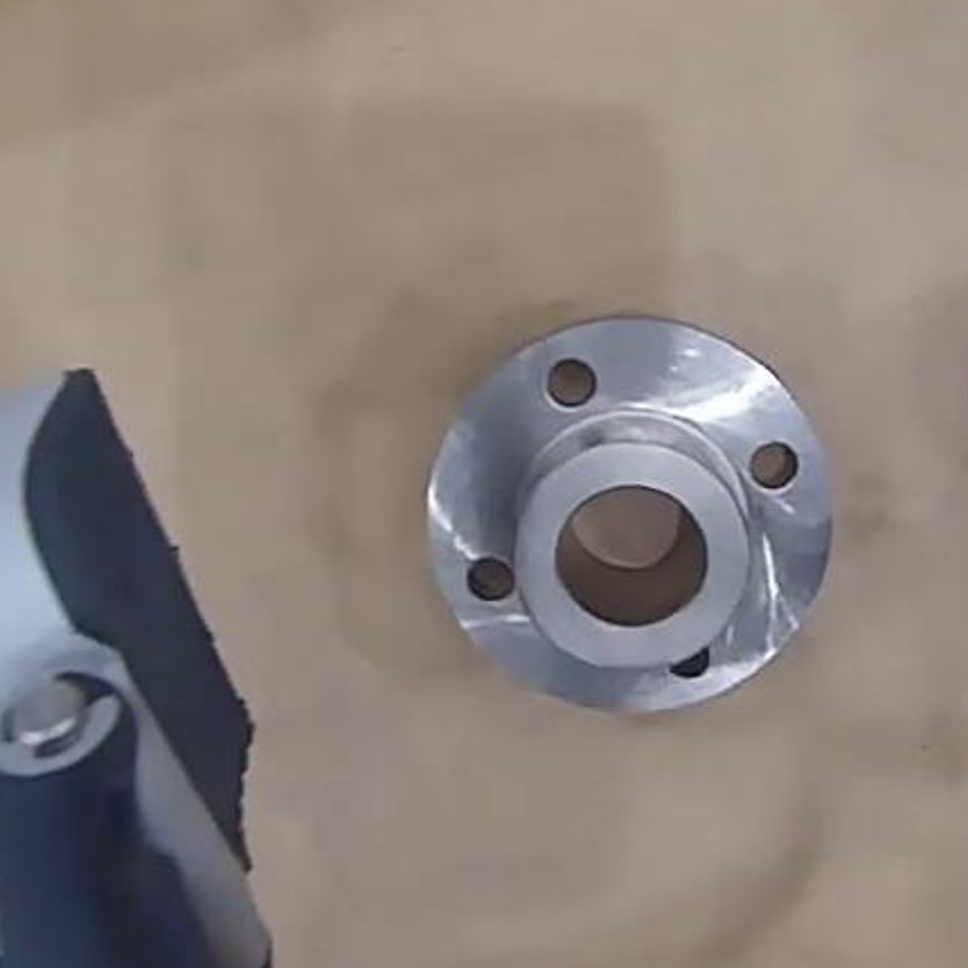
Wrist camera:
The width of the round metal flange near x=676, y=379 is 2.2 in.
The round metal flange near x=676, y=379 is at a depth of 5.7 in.
